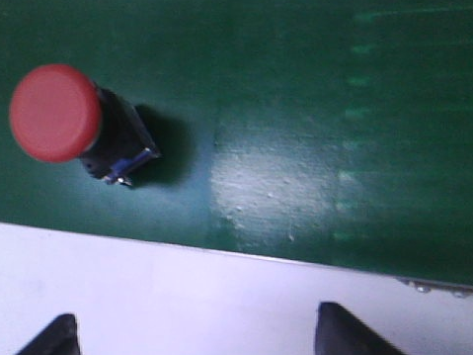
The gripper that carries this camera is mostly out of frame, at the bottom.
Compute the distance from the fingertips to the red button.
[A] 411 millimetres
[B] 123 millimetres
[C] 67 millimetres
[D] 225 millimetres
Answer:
B
